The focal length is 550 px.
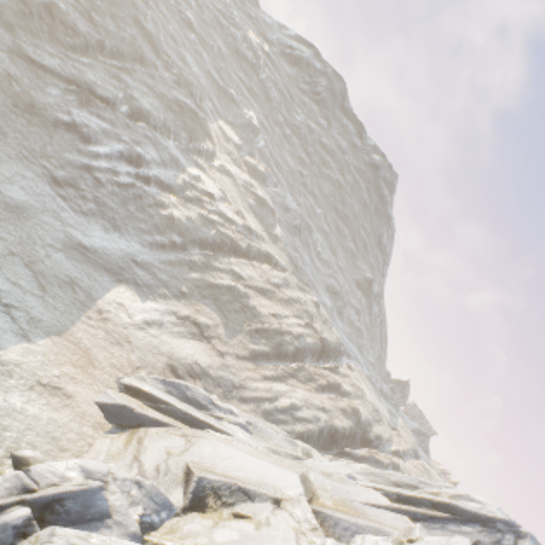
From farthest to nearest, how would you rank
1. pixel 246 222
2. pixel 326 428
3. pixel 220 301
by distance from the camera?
pixel 246 222 → pixel 220 301 → pixel 326 428

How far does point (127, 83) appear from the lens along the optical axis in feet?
136

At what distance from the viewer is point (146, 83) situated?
44540 millimetres

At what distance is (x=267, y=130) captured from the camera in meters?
79.5

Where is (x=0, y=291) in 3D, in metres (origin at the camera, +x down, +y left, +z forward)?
(0.73, 9.81, 19.50)

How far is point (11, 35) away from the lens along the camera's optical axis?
32091 millimetres

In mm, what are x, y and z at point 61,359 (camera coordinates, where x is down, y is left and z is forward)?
(3229, 7805, 19834)

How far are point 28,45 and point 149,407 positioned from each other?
2366 cm

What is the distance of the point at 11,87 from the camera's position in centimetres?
2943

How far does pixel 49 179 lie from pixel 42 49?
10.8 metres

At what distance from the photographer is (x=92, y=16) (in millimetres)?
42097

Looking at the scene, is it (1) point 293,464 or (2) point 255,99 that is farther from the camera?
(2) point 255,99

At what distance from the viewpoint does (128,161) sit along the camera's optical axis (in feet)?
117

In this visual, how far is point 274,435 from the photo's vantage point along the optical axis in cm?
2614

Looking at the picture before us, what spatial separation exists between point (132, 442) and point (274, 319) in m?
21.1

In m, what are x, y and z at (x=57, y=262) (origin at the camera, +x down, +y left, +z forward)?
(-0.39, 9.65, 24.50)

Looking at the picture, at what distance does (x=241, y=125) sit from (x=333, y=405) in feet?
138

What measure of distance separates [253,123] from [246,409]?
159 feet

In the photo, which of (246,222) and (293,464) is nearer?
(293,464)

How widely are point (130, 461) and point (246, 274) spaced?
24.0m

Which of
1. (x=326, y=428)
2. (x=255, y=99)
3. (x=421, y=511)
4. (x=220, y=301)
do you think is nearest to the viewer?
(x=421, y=511)

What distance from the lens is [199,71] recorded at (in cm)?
6211

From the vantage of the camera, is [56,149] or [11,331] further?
[56,149]
